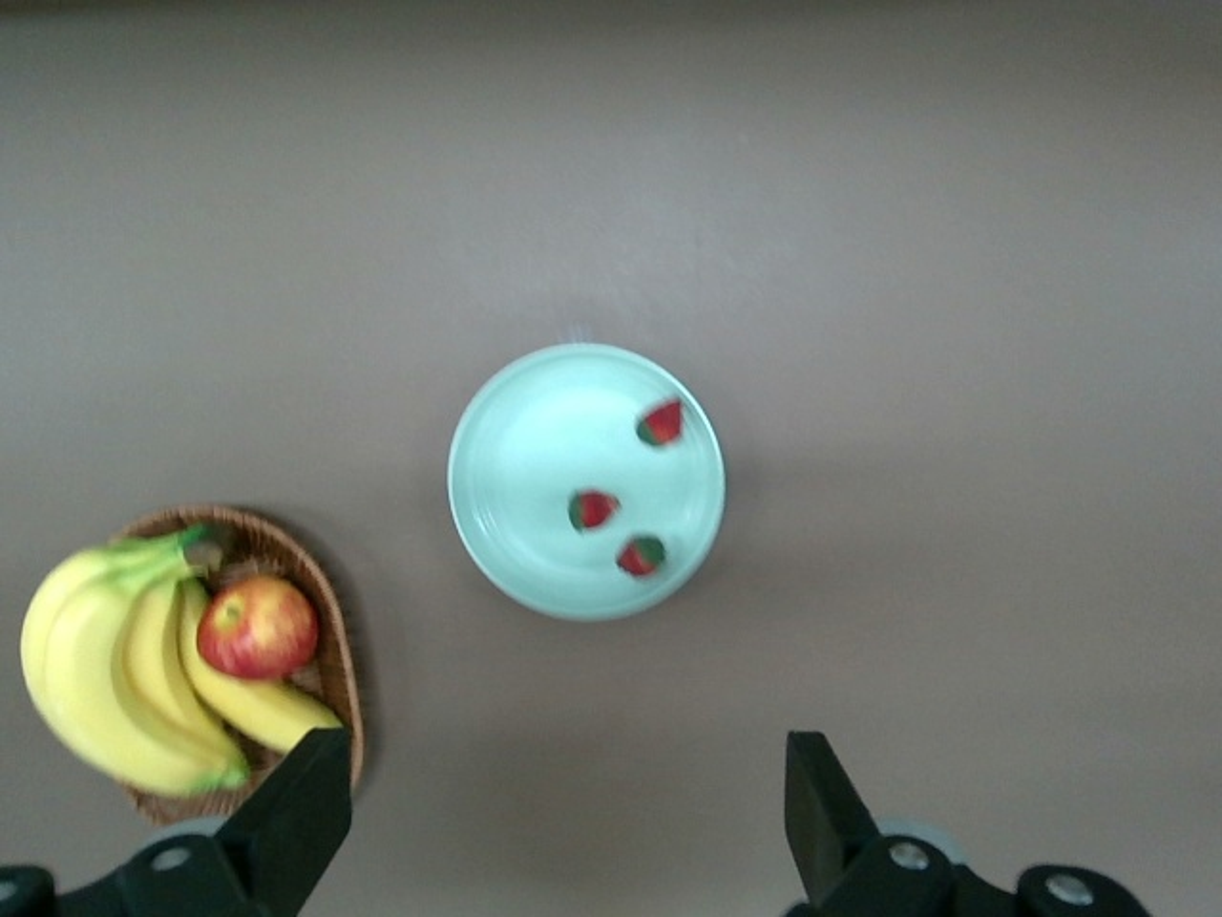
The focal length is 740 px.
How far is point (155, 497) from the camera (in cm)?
56.6
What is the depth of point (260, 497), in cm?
56.4
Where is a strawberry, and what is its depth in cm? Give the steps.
Pixel: (659, 428)
Edges: (638, 436), (681, 415)
Apparent size = √((681 - 638)² + (436 - 415)²) = 48 px
Physical size ≈ 3.5 cm
Depth = focal length · physical size / apparent size = 740 · 3.5 / 48 = 54.0 cm
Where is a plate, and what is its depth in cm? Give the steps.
Pixel: (545, 434)
Edges: (449, 482), (724, 482)
Apparent size = 724 - 449 = 275 px
Physical size ≈ 19.8 cm
Depth = focal length · physical size / apparent size = 740 · 19.8 / 275 = 53.3 cm
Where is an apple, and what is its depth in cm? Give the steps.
Pixel: (256, 635)
Edges: (257, 575), (257, 679)
Apparent size = 679 - 575 = 104 px
Physical size ≈ 7.2 cm
Depth = focal length · physical size / apparent size = 740 · 7.2 / 104 = 51.2 cm
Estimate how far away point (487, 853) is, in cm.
60.0
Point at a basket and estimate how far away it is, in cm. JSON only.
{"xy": [264, 549], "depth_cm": 55.1}
